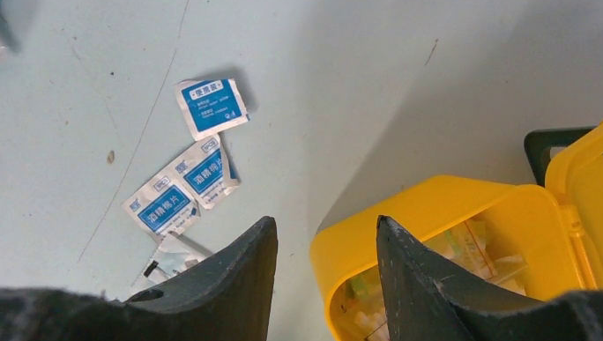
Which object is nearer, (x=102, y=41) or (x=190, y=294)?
(x=190, y=294)

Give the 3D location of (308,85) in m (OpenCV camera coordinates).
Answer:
(0.006, -0.072, 0.322)

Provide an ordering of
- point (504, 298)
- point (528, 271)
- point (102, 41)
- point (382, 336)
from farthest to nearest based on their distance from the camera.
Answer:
point (102, 41)
point (528, 271)
point (382, 336)
point (504, 298)

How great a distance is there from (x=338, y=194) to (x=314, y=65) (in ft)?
0.37

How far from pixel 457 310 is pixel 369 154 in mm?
277

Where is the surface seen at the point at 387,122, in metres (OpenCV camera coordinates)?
(0.076, -0.042, 0.331)

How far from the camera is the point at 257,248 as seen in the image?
10.7 centimetres

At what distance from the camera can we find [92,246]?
1.037 ft

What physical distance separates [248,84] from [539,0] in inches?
10.89

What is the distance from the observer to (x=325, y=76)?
32.3cm

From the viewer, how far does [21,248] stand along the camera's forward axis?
31.1cm

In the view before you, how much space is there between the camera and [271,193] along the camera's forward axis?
0.33 meters

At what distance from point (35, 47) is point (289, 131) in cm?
20.1

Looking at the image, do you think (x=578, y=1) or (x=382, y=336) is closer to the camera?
(x=382, y=336)

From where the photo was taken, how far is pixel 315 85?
32.2cm

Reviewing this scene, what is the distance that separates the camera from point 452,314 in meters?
0.06

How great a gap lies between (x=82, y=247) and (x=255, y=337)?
10.60 inches

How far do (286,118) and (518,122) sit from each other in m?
0.22

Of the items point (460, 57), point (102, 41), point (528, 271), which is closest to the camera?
point (528, 271)

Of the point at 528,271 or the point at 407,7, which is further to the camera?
the point at 407,7

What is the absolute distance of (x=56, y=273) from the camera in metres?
0.32

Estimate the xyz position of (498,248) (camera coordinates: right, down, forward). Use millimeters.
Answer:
(158, 63, 291)

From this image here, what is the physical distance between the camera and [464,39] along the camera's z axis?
0.33 m
